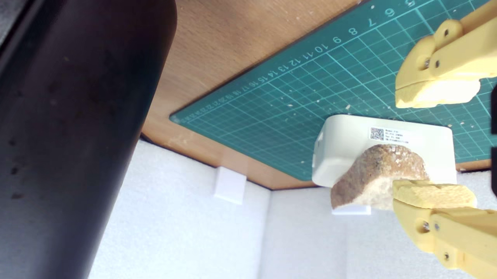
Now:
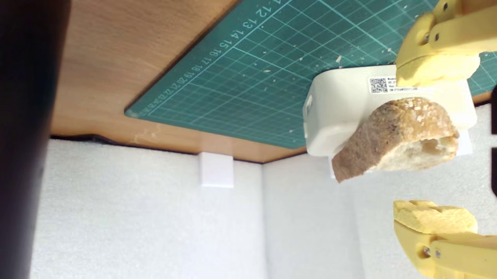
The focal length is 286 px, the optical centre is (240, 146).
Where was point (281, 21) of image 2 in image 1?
[306, 71]
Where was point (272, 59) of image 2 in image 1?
[295, 97]
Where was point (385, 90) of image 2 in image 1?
[381, 138]
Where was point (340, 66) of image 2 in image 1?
[348, 113]
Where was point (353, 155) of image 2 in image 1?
[346, 185]
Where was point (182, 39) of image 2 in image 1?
[232, 70]
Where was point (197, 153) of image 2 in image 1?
[216, 166]
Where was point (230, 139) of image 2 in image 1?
[248, 159]
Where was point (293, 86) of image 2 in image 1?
[309, 122]
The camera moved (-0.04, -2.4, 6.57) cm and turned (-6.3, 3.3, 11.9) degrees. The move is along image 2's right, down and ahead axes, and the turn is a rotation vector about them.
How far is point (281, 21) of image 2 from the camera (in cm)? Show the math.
In image 1: (306, 71)
Lens distortion: small
Without the rotation = (306, 71) rotated by (6.3, -3.3, -11.9) degrees = (271, 27)
Disparity in x = 271 − 281 = -10 px
Pixels from centre = 271 − 240 = 31 px
Depth = (focal length × move right − pixels from centre × move ahead) ÷ disparity = (286 × (-0.04) − 31 × 6.57) ÷ (-10) = (-11.44 − 203.67) ÷ (-10) = -215.11 ÷ (-10) = 21.5 cm
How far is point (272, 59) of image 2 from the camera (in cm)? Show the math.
In image 1: (295, 97)
Lens distortion: small
Without the rotation = (295, 97) rotated by (6.3, -3.3, -11.9) degrees = (265, 56)
Disparity in x = 265 − 272 = -7 px, too small to triangulate
Depth ≈ 25.6 cm
